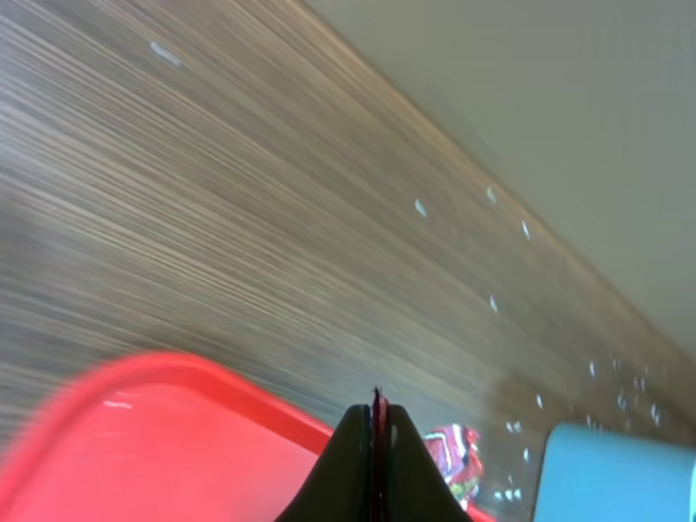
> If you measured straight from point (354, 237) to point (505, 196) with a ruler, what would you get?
15.4 cm.
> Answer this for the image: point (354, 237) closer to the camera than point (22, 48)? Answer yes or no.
No.
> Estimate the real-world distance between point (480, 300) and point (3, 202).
27.7 cm.
